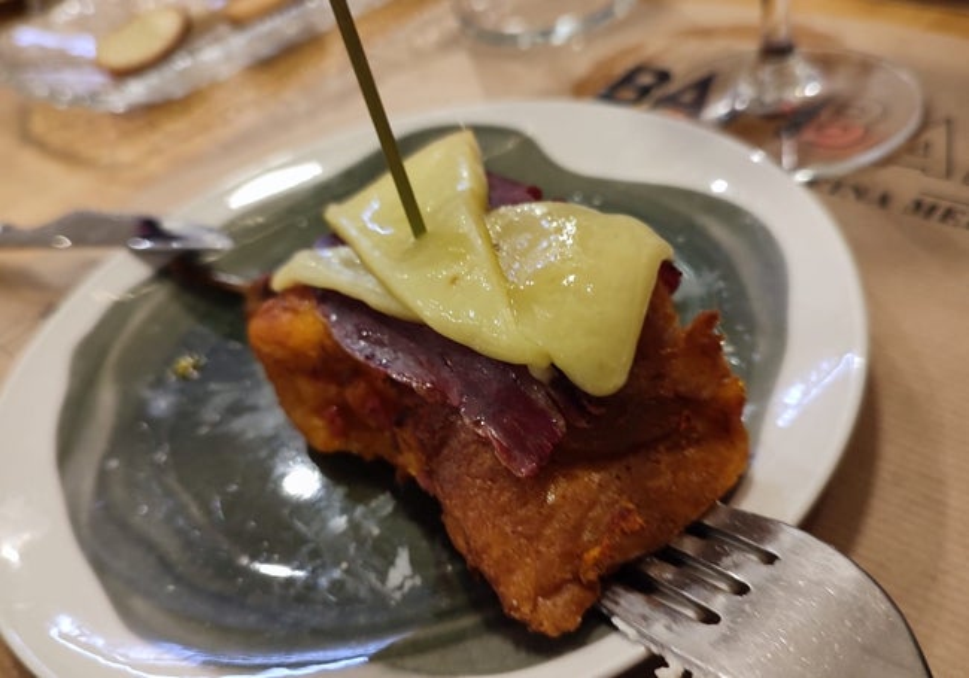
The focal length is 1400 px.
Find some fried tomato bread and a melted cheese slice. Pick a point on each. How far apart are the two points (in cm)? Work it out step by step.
Fried tomato bread: at (552, 502), depth ≈ 24.2 cm
Melted cheese slice: at (494, 268), depth ≈ 25.6 cm
Gap in the image plane ≈ 4.2 cm
Depth gap = 25.6 - 24.2 = 1.4 cm
Straight-line distance = √(gap in the image plane² + depth gap²) = √(4.2² + 1.4²) = 4.4 cm
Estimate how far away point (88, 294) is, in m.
0.337
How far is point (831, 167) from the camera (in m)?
0.349
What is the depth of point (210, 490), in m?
0.284
